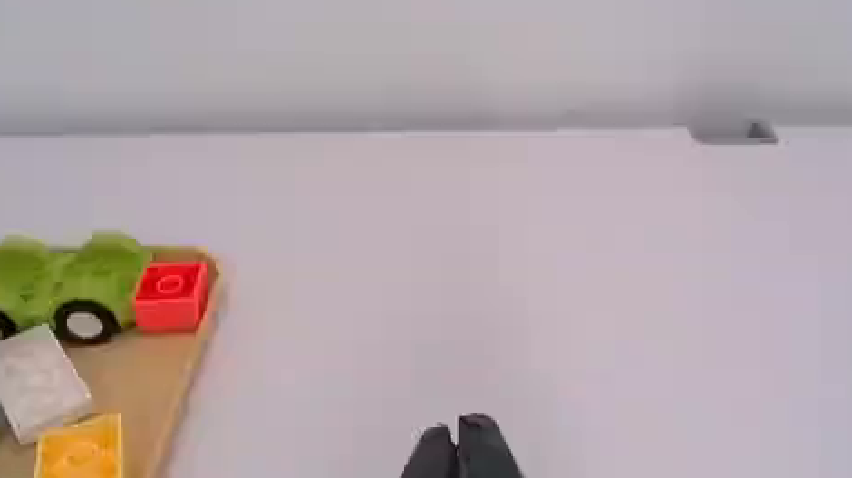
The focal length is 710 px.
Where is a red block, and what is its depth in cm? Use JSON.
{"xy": [171, 294], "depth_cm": 36.4}
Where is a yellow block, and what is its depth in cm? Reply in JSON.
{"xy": [78, 477], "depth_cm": 27.1}
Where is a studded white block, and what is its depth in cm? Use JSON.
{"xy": [40, 382], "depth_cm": 32.3}
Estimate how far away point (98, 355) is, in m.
0.35
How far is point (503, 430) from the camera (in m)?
0.32
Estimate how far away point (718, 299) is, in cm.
40.1
